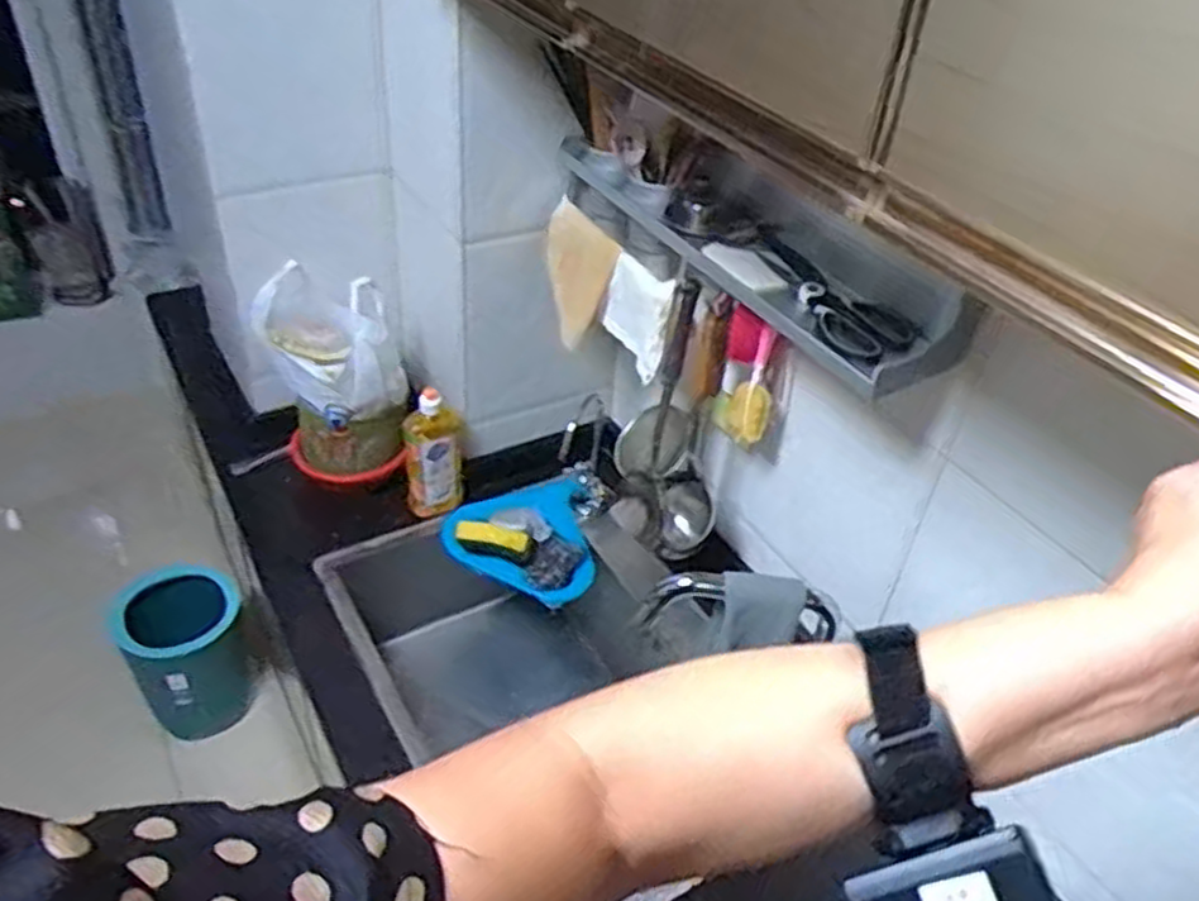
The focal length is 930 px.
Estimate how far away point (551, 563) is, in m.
1.307
